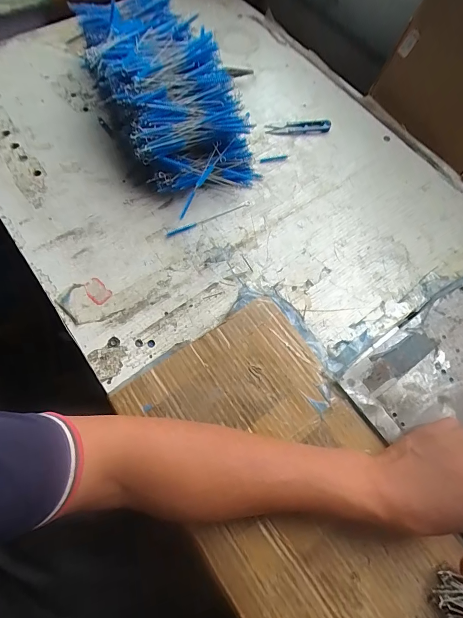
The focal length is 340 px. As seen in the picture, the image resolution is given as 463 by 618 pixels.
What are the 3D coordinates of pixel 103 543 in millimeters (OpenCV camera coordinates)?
(-136, 249, 364)

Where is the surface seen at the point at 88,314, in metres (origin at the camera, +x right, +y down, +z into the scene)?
(-0.174, 0.006, 0.417)

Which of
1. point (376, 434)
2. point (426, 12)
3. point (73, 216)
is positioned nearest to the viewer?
point (376, 434)

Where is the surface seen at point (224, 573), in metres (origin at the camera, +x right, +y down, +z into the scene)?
(-0.006, 0.246, 0.320)

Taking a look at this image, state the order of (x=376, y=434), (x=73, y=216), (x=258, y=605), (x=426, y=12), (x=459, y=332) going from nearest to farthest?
1. (x=258, y=605)
2. (x=376, y=434)
3. (x=459, y=332)
4. (x=73, y=216)
5. (x=426, y=12)

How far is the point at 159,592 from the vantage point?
1.240 feet

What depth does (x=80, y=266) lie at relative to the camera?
0.44m

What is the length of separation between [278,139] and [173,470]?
1.621 feet

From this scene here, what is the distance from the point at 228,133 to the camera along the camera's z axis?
0.46 meters

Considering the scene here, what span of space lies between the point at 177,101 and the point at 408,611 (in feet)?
1.99

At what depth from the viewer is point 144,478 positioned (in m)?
0.28

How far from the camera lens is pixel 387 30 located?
0.69m

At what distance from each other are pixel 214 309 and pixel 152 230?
0.14 m

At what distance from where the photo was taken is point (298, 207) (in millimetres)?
494

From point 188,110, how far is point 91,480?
42.6cm

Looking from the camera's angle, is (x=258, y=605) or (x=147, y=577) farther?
(x=147, y=577)

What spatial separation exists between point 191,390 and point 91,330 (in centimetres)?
14.0

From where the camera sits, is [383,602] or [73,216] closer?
[383,602]

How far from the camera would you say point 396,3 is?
66.3 centimetres

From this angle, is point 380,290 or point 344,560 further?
point 380,290

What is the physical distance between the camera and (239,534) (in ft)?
1.09

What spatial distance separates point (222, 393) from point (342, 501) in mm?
155

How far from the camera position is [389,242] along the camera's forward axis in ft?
1.58
